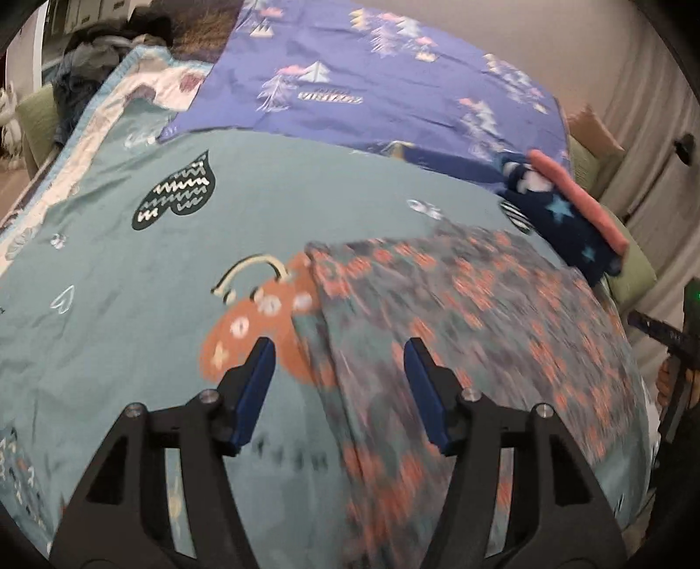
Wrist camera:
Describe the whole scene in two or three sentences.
A bed with a blue-green patterned sheet fills most of the view, with a grey and orange floral cloth lying on it and a purple tree-print cloth toward the back. Folded dark blue and coral fabrics sit near the right edge of the bed, by pale curtains. Two dark gripper jaws reach in from the bottom, and a hand holding a black device is partly visible at the right.
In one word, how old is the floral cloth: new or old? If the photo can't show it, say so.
Unknown
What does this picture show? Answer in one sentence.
It shows a gripper's view of a bed with several patterned cloths spread or folded on it.
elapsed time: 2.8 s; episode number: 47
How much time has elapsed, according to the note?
2.8 s
How much further from the camera does the point at (479, 123) appear to be than the point at (185, 245), in mm? Leave out the unit.
418
